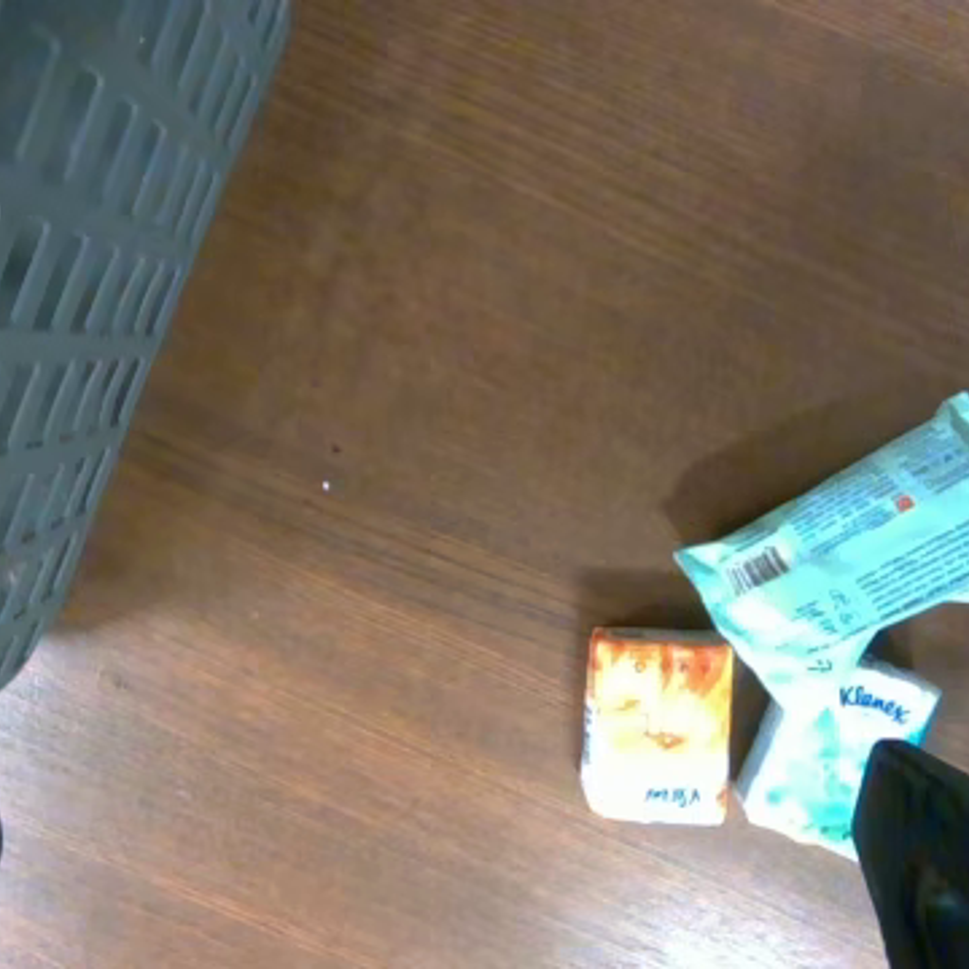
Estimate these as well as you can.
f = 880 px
Would cropping away the left half of this picture keep the teal packet at pixel column 911, row 536 in view? -> yes
If you stood in front of the camera, facing it, which way, left or right, would you turn your head to look straight at the teal packet at pixel column 911, row 536? -> left
